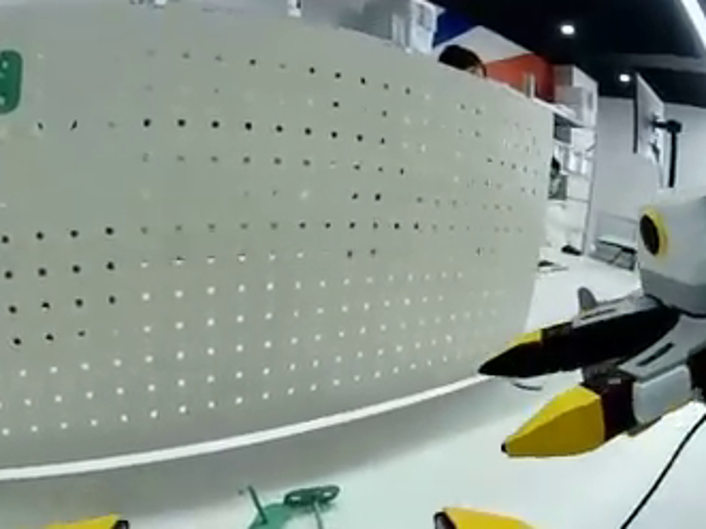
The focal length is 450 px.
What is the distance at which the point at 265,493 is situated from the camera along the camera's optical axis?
32.5 centimetres

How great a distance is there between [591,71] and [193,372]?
5734mm

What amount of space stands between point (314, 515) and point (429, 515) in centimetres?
9.5

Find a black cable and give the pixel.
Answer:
(651, 491)

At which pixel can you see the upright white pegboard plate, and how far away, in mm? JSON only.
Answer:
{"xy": [199, 235], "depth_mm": 323}

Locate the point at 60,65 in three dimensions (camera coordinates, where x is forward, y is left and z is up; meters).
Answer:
(0.235, 0.187, 0.142)

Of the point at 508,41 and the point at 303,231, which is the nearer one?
the point at 303,231

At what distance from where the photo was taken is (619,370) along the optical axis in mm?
181

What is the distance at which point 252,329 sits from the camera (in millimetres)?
366

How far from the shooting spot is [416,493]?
13.70 inches

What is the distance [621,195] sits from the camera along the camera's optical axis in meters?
4.71

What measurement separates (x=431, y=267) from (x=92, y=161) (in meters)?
0.34

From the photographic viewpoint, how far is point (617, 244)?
6.132 ft

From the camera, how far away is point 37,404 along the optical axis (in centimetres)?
27.1

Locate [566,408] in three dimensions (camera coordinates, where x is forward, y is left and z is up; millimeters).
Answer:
(169, -92, -57)

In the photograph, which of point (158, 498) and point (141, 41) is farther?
point (158, 498)

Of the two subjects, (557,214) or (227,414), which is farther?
(557,214)

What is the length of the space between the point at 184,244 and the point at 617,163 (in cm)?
575.2

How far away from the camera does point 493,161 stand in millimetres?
491
